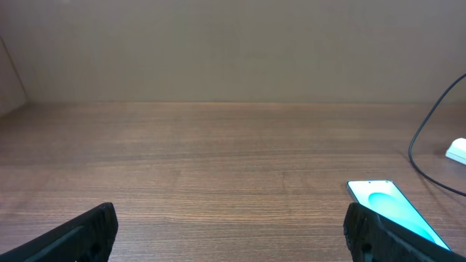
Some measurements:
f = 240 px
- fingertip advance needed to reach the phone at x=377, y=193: 18.9 centimetres
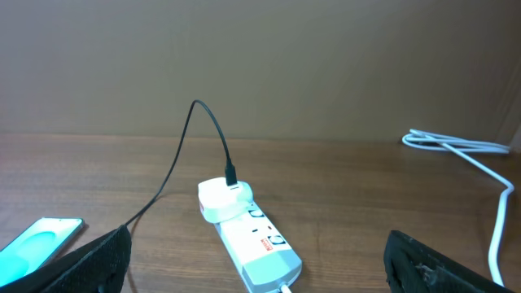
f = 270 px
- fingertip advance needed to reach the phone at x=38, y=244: 17.3 centimetres
